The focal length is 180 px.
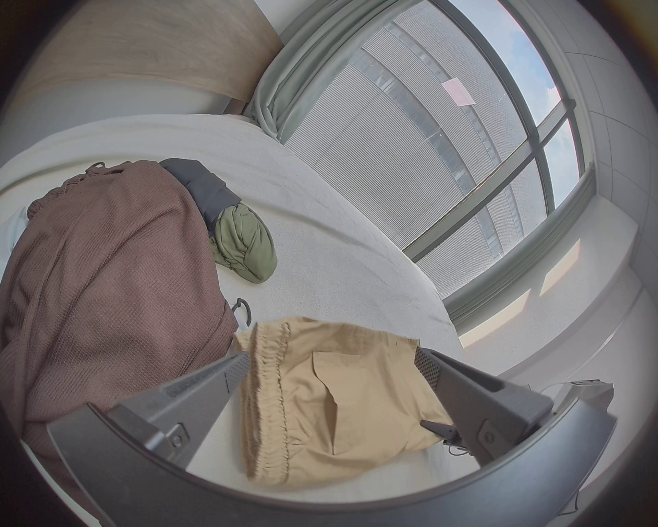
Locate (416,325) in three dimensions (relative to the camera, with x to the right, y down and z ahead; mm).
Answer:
(316, 222, 581)

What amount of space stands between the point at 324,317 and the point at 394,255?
0.85m

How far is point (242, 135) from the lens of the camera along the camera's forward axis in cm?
57.5

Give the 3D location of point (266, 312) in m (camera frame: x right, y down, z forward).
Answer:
(-0.087, 0.068, 0.236)

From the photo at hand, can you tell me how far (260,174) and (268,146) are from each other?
36.9 centimetres

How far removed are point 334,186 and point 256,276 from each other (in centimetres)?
109.3

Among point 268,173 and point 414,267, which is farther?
point 414,267

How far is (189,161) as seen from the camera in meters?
0.21

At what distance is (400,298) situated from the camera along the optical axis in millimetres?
626

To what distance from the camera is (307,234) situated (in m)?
0.44

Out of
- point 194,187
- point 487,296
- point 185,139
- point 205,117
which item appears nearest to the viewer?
point 194,187

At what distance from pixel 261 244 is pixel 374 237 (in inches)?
30.60

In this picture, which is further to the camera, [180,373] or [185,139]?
[185,139]

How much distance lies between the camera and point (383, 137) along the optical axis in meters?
0.98

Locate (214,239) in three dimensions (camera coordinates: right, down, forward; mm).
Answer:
(-162, -34, 224)

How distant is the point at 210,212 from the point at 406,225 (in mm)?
1428

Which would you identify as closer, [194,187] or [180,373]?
[180,373]

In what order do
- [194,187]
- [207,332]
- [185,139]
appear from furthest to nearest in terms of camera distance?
1. [185,139]
2. [194,187]
3. [207,332]

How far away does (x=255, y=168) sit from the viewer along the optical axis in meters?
0.47

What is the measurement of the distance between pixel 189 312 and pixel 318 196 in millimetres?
665

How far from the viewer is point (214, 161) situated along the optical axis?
1.130ft

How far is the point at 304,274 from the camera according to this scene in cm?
34.1

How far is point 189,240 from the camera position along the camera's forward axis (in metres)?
0.17
